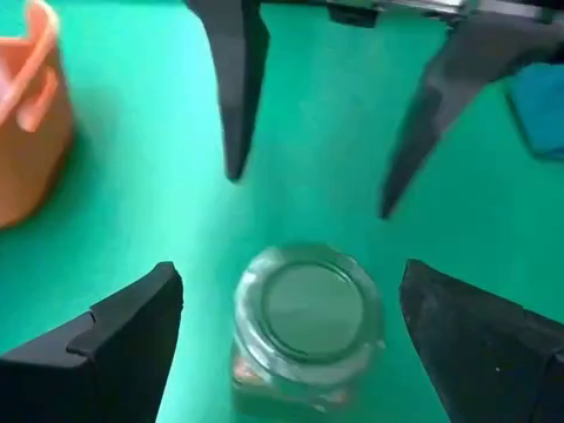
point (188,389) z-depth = 0.189 metres
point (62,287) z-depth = 0.210 metres
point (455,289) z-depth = 0.086 metres
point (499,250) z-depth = 0.260 metres
